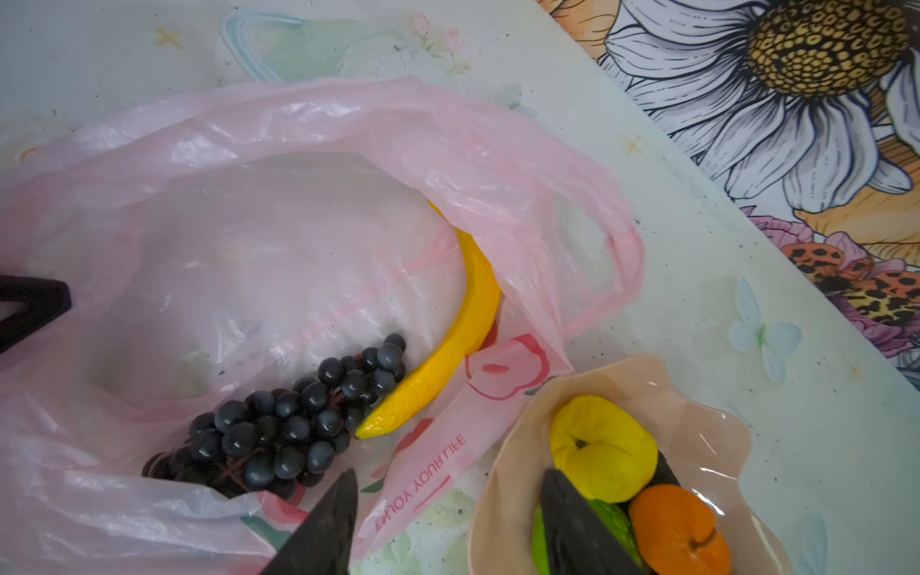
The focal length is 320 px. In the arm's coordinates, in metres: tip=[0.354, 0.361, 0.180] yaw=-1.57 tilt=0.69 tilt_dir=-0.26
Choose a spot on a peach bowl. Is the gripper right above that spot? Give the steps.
Peach bowl: at (704, 438)
Going straight down, the gripper lands at: (404, 418)
Gap right in the picture ≈ 0.245 m
Gap up in the picture ≈ -0.019 m
Picture right, in the arm's axes = (cos(yaw), sin(yaw)) = (cos(-1.57), sin(-1.57)) = (0.001, -1.000)
Picture up, in the arm's axes = (-sin(yaw), cos(yaw)) = (1.000, 0.001)
Move = gap right × picture right + gap up × picture up = 0.245 × (0.001, -1.000) + (-0.019) × (1.000, 0.001) = (-0.019, -0.245) m
New position = tip + move = (0.354, 0.361) + (-0.019, -0.245) = (0.335, 0.116) m
Length of the move = √((-0.019)² + (-0.245)²) = 0.246 m
Lined up (within 0.02 m)? 0.246 ≥ 0.02, so no
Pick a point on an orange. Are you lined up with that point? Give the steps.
Orange: at (678, 537)
Going straight down, the gripper lands at: (404, 418)
Gap right in the picture ≈ 0.167 m
Gap up in the picture ≈ -0.064 m
Picture right, in the arm's axes = (cos(yaw), sin(yaw)) = (cos(-1.57), sin(-1.57)) = (0.001, -1.000)
Picture up, in the arm's axes = (-sin(yaw), cos(yaw)) = (1.000, 0.001)
Move = gap right × picture right + gap up × picture up = 0.167 × (0.001, -1.000) + (-0.064) × (1.000, 0.001) = (-0.064, -0.167) m
New position = tip + move = (0.354, 0.361) + (-0.064, -0.167) = (0.290, 0.194) m
Length of the move = √((-0.064)² + (-0.167)²) = 0.179 m
Lined up (within 0.02 m)? 0.179 ≥ 0.02, so no
